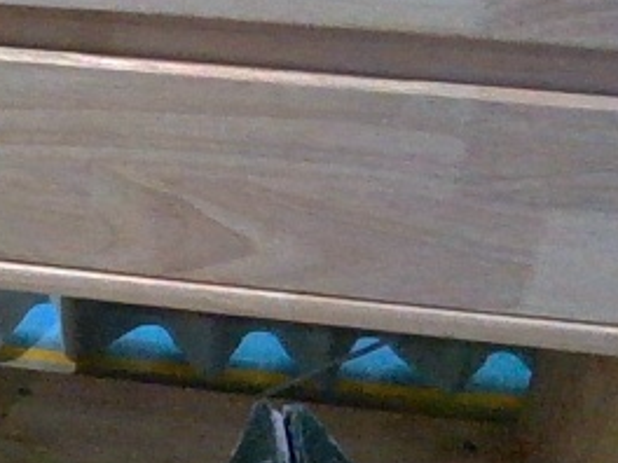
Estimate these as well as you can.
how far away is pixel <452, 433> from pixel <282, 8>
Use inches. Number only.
23.8
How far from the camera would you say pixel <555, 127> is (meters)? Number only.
0.469
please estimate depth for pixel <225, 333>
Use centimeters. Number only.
100.9
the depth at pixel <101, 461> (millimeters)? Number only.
857
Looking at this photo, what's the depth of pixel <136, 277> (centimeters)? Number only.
52.8
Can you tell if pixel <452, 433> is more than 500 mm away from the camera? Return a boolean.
True
